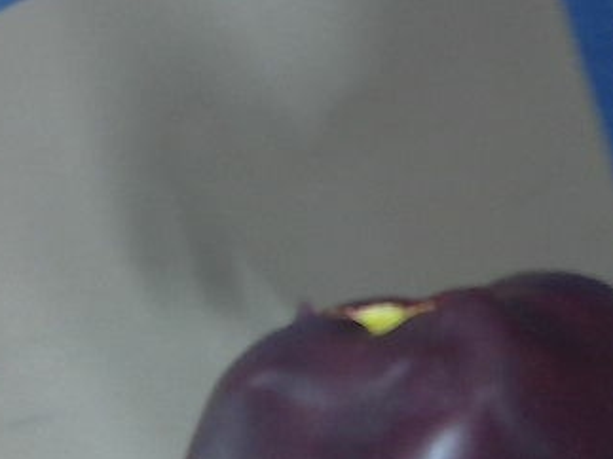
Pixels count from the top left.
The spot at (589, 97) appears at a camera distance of 6.2 inches.
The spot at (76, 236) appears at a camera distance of 7.2 inches.
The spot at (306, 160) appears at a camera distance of 6.7 inches.
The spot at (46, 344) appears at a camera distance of 7.6 inches.
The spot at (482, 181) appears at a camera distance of 6.5 inches.
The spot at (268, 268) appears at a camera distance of 7.1 inches.
